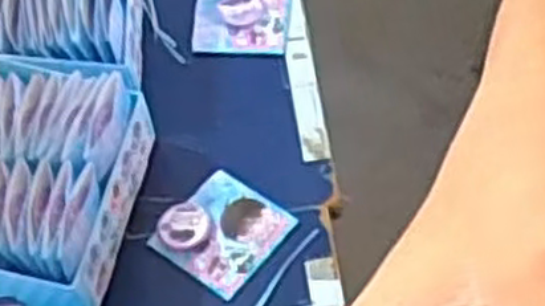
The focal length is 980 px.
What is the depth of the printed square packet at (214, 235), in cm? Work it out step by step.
Endpoints: (167, 208), (255, 274)
True size ≈ 6.9 cm
Size in the image = √((255 - 167)² + (274 - 208)²) = 110 px
Depth = focal length × true size / size in the image = 980 × 6.9 / 110 = 61.5 cm
